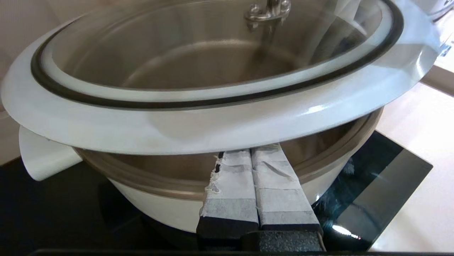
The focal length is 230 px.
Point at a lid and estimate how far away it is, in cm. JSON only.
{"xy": [229, 52], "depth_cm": 29.6}
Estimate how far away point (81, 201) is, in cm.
27.3
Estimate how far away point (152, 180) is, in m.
0.139
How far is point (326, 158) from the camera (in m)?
0.145
